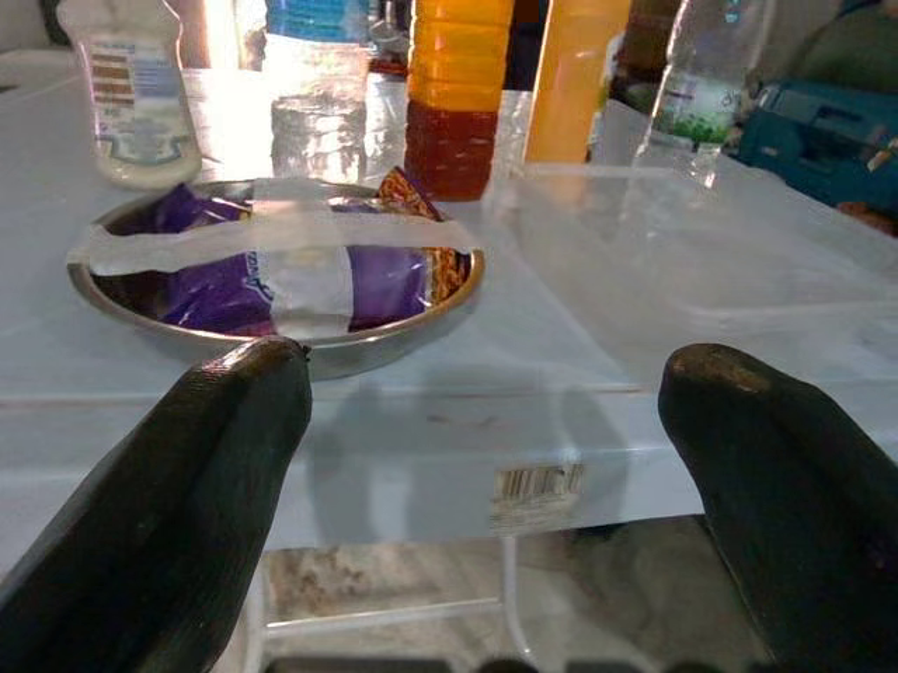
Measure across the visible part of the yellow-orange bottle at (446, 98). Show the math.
Actual size ≈ 6.1 cm
Edge pixels: (409, 96), (500, 101)
Size in the image = √((500 − 409)² + (101 − 96)²) = 91 px
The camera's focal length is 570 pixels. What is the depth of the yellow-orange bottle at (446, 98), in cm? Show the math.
Depth = focal length × actual size / size in the image = 570 × 6.1 / 91 = 38.2 cm
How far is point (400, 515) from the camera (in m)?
0.18
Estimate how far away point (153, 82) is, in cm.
33.0
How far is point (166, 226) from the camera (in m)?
0.24
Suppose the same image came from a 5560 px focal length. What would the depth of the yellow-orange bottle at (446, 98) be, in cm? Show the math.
Depth = focal length × actual size / size in the image = 5560 × 6.1 / 91 = 372.7 cm
